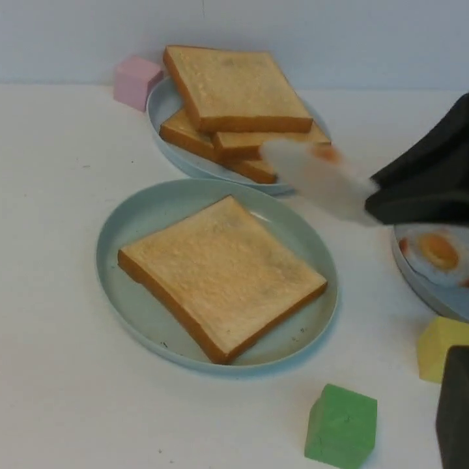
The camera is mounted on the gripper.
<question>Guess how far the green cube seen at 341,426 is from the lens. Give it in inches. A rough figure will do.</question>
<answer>The camera is 14in from the green cube seen at 341,426.</answer>
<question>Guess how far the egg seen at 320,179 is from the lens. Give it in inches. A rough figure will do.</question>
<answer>The camera is 13in from the egg seen at 320,179.</answer>
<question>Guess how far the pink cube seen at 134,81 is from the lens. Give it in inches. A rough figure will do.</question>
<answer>The camera is 22in from the pink cube seen at 134,81.</answer>
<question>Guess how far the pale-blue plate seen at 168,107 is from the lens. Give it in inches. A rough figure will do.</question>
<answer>The camera is 23in from the pale-blue plate seen at 168,107.</answer>
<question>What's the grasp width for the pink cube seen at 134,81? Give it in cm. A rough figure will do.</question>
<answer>4cm or so.</answer>
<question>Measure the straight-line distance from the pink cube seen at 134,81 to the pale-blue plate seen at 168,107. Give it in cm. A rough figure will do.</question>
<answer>Best guess: 4cm.</answer>
